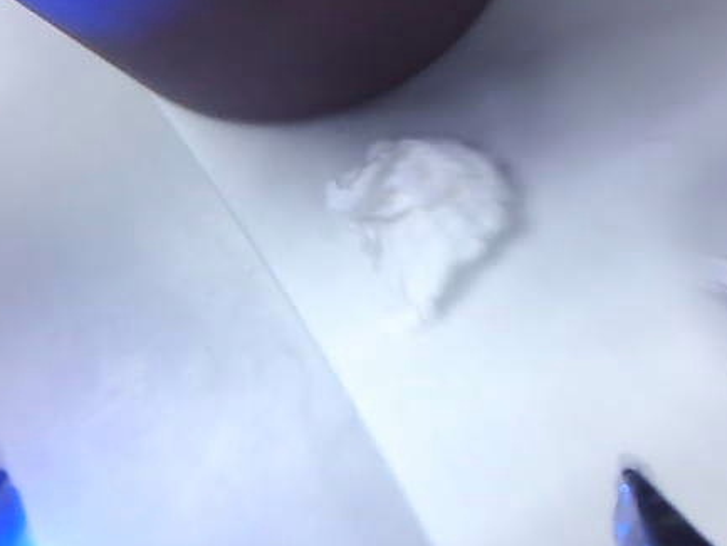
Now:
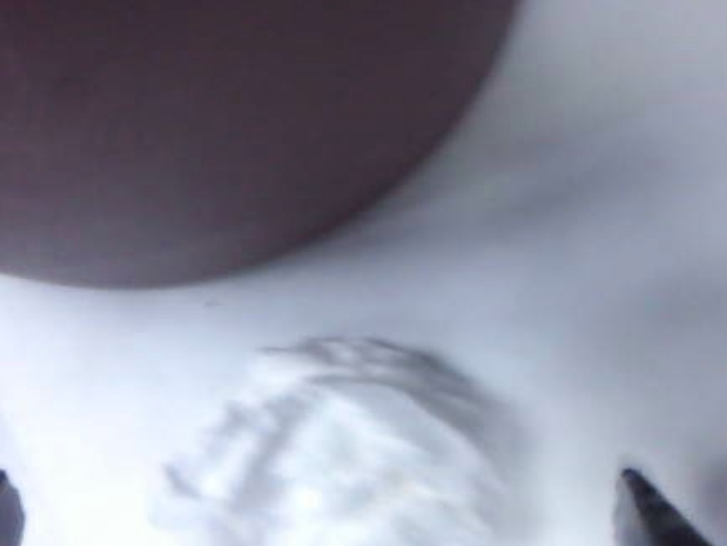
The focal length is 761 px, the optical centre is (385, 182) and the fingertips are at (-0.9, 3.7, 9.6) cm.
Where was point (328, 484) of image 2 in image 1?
[417, 189]
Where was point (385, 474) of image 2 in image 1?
[448, 184]
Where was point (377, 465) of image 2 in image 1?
[444, 178]
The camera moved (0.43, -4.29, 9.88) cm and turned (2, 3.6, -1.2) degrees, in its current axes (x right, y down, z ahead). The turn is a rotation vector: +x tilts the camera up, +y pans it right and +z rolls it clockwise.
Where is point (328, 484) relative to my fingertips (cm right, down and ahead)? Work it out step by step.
Same point in image 1: (417, 189)
Lens distortion: small
With the camera's turn undone = (417, 189) rotated by (-2, -3.6, 1.2) degrees = (369, 216)
Disparity in y = 216 - 484 = -268 px
Pixels from centre = 216 - 182 = 34 px
Depth = (focal length * move down - pixels from centre * move ahead) / disparity = (761 * (-4.29) - 34 * 9.88) / (-268) = (-3264.69 - 335.92) / (-268) = -3600.61 / (-268) = 13.4 cm
Right of the camera = (x - centre x) * depth / focal length = (328 - 385) * 13.4 / 761 = -1.0 cm
Down from the camera = (y - centre y) * depth / focal length = (484 - 182) * 13.4 / 761 = 5.3 cm
Offset = (right, down, depth) - fingertips = (-1.0, 5.3, 13.4) - (-0.9, 3.7, 9.6) = (-0.1, 1.6, 3.8) cm
Between the fingers? no
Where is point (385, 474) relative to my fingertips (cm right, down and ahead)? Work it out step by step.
Same point in image 1: (448, 184)
Lens distortion: small
With the camera's turn undone = (448, 184) rotated by (-2, -3.6, 1.2) degrees = (400, 211)
Disparity in y = 211 - 474 = -263 px
Pixels from centre = 211 - 182 = 29 px
Depth = (focal length * move down - pixels from centre * move ahead) / disparity = (761 * (-4.29) - 29 * 9.88) / (-263) = (-3264.69 - 286.52) / (-263) = -3551.21 / (-263) = 13.5 cm
Right of the camera = (x - centre x) * depth / focal length = (385 - 385) * 13.5 / 761 = 0.0 cm
Down from the camera = (y - centre y) * depth / focal length = (474 - 182) * 13.5 / 761 = 5.2 cm
Offset = (right, down, depth) - fingertips = (0.0, 5.2, 13.5) - (-0.9, 3.7, 9.6) = (0.9, 1.5, 3.9) cm
Between the fingers? no
